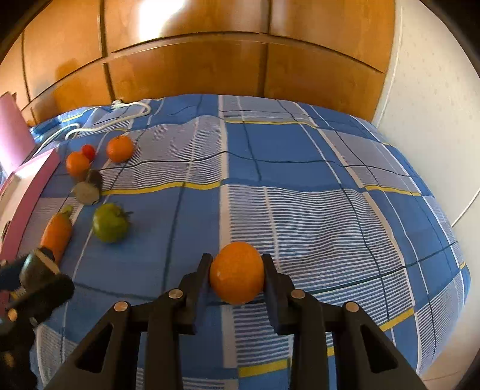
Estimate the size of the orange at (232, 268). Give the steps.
Real size ~ 3.3 cm
Edges: (218, 253), (258, 295)
Apparent size = sqrt((258 - 218)**2 + (295 - 253)**2) = 58 px
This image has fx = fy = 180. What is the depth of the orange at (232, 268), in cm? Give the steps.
Depth = focal length * real size / apparent size = 180 * 3.3 / 58 = 10.2 cm
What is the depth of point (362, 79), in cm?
32.3
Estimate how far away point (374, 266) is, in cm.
12.0
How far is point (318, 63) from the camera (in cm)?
30.9
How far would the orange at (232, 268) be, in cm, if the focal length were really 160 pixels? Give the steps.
Depth = focal length * real size / apparent size = 160 * 3.3 / 58 = 9.1 cm
